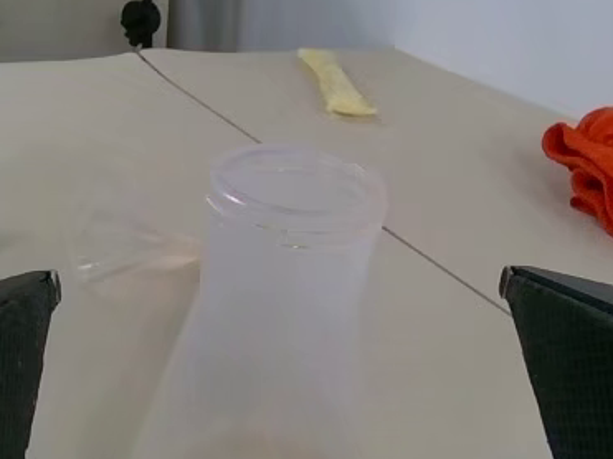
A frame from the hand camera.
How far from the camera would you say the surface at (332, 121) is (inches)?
25.3 in.
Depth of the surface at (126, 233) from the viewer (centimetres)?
38.4 cm.
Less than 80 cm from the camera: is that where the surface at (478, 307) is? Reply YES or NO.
YES.
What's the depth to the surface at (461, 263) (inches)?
16.4 in.
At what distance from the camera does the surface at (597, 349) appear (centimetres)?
7.9 cm.
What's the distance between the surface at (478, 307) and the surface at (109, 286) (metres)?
0.204 m.
